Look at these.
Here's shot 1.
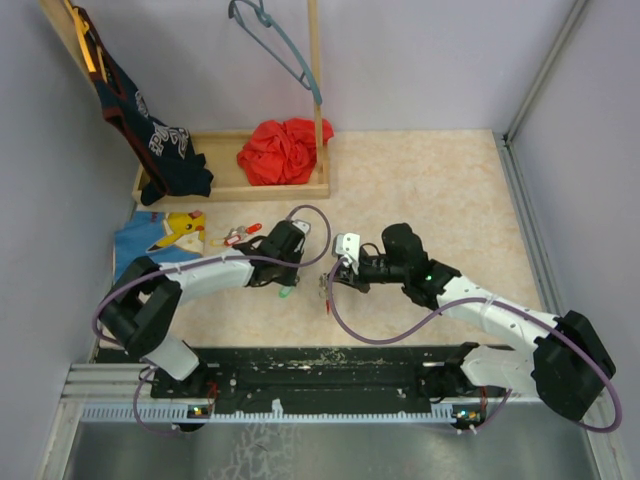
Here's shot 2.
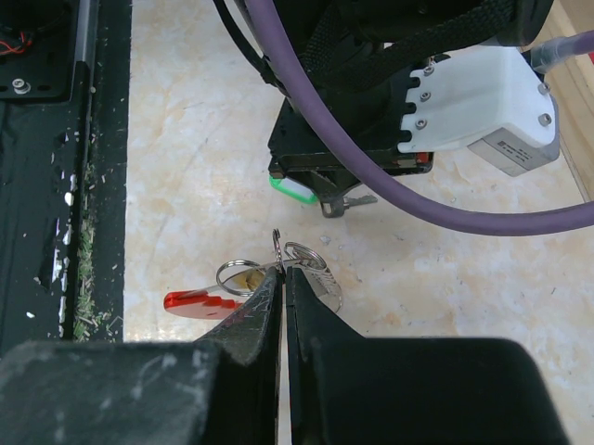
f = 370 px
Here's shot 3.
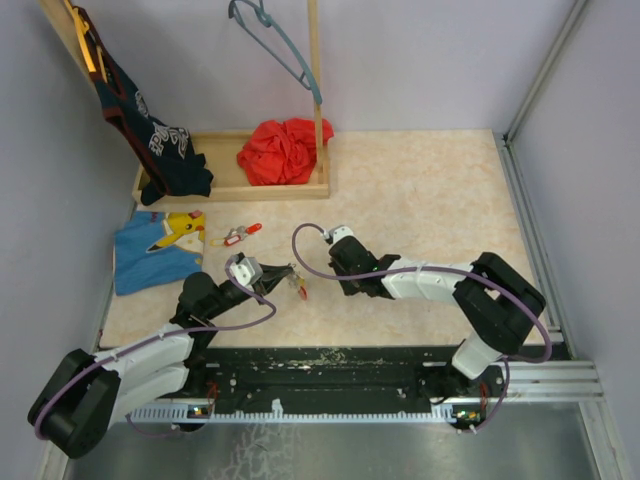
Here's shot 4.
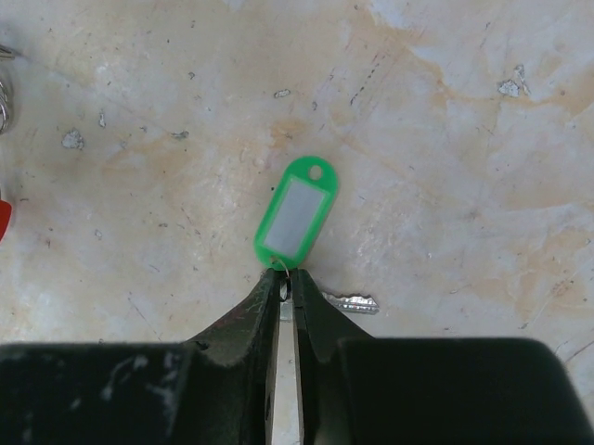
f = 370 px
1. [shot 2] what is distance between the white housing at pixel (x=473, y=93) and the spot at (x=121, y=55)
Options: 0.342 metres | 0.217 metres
0.342 metres
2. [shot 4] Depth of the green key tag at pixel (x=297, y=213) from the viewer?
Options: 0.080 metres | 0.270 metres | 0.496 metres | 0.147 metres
0.147 metres
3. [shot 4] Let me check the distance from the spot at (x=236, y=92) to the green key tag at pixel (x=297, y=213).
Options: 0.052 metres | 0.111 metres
0.052 metres
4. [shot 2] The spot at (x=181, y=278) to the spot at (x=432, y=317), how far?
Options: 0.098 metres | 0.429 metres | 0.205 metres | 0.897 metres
0.205 metres
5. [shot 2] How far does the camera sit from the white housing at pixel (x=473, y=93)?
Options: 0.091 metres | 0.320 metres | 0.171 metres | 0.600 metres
0.171 metres
